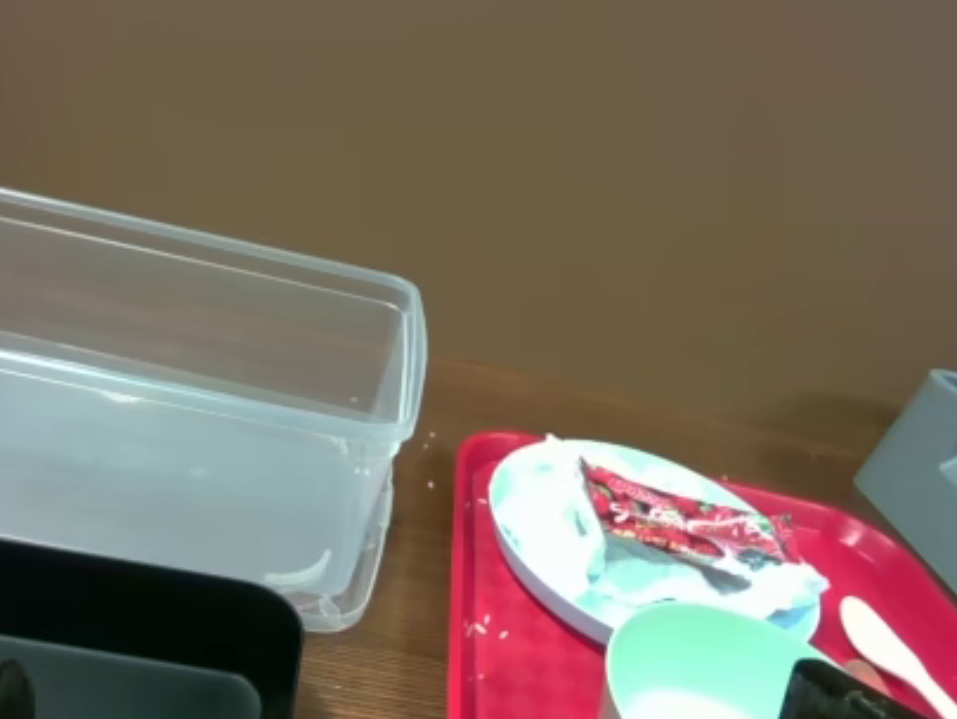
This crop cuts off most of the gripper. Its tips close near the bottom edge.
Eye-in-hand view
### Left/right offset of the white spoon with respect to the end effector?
Roughly 248 millimeters right.

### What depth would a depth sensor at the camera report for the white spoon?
Maybe 406 millimeters.

